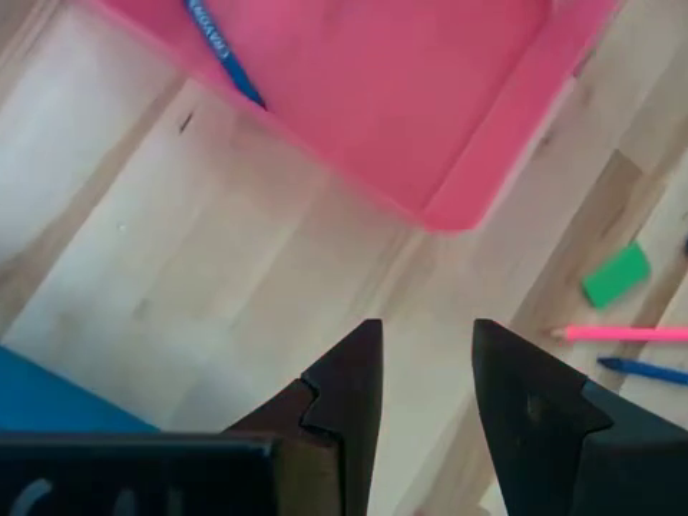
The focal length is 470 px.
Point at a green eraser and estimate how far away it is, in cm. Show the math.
Position in the image: (624, 271)
Opposite edges: (606, 261), (626, 291)
Apparent size = sqrt((626 - 606)^2 + (291 - 261)^2) = 36 px
Actual size ≈ 2.3 cm
Depth = focal length * actual size / apparent size = 470 * 2.3 / 36 = 30.0 cm
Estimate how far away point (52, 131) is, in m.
0.227
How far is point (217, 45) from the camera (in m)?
0.237
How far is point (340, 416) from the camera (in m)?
0.063
